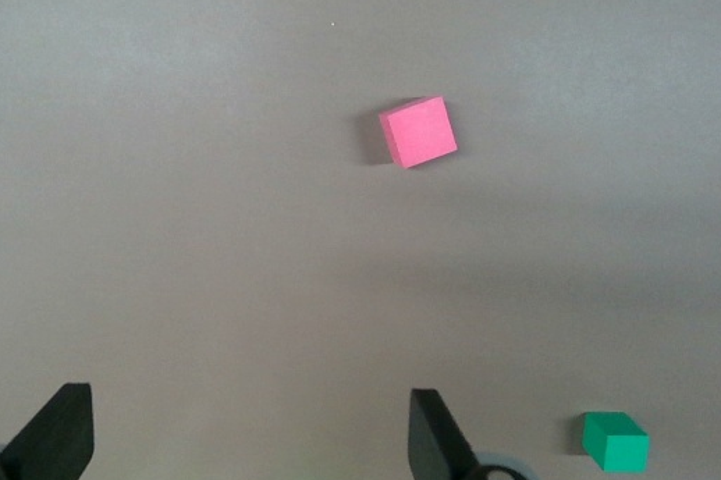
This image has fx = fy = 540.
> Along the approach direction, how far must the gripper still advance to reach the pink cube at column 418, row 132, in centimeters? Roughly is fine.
41 cm
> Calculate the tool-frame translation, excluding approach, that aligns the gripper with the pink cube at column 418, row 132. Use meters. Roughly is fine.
right by 0.15 m; up by 0.11 m
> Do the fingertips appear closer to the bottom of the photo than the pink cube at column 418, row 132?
yes
